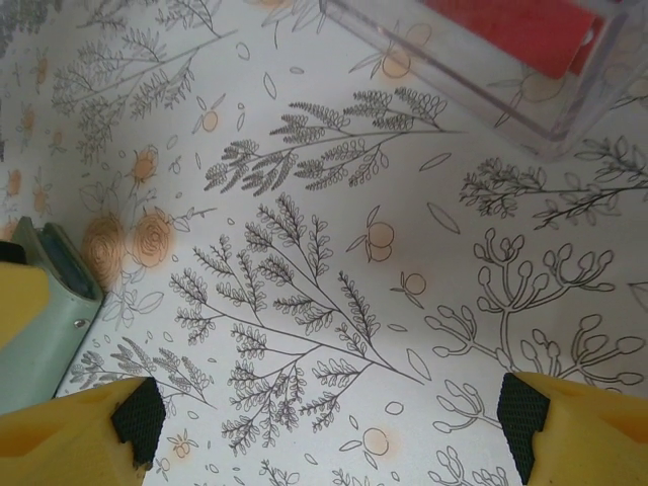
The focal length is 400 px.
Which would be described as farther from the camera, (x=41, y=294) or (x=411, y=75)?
(x=41, y=294)

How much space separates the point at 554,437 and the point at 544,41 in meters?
0.094

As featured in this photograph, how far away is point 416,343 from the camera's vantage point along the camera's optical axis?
128 millimetres

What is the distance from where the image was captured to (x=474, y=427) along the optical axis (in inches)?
4.62

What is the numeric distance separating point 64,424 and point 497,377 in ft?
0.351

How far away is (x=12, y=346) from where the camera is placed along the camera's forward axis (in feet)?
0.690

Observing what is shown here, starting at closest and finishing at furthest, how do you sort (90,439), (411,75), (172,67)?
(90,439)
(411,75)
(172,67)

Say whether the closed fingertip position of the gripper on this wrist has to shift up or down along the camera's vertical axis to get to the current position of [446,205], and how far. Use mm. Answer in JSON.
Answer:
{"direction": "up", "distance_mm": 48}

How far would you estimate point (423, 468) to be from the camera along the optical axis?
0.406 ft

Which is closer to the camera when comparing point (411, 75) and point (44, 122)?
point (411, 75)

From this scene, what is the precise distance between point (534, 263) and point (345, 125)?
7.9 cm

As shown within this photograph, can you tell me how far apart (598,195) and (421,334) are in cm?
6.4

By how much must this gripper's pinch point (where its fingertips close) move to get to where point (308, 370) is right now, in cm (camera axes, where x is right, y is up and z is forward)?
(-0.8, -1.2, 5.3)

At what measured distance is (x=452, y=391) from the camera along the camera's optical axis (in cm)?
12.1

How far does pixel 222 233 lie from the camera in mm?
172

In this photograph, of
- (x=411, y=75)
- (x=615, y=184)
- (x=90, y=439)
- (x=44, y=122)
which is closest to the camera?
(x=90, y=439)

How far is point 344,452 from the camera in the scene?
0.450 feet

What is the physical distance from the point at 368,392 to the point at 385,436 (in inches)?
0.59

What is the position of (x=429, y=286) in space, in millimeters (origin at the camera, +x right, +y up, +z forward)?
(33, -14, 127)

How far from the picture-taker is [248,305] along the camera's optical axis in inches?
6.38

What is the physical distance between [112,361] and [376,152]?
0.563ft

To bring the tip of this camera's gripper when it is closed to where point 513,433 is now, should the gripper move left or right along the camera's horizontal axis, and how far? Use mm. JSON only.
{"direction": "right", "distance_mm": 41}

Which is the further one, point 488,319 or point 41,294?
point 41,294

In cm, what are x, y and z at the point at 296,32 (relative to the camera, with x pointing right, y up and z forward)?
(-1.3, 8.5, 15.9)

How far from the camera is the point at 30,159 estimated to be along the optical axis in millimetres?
260

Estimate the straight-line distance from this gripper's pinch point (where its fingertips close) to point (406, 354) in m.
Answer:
0.043

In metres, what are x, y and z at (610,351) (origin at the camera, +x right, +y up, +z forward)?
(0.074, -0.029, 0.102)
